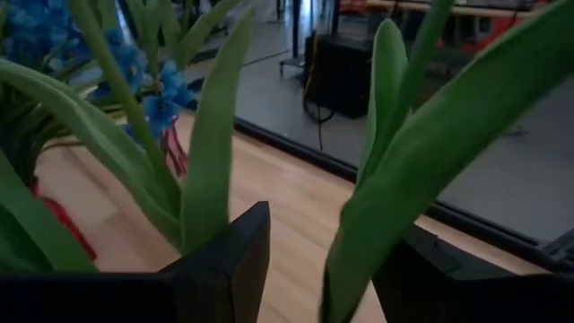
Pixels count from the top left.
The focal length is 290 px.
wrist image vertical delta from the tool axis to the long green leaf at column 525, row 64: 2.1in up
gripper lateral delta to the long green leaf at column 525, row 64: 1.4in right
camera-to-long green leaf at column 525, row 64 distance: 2.2in
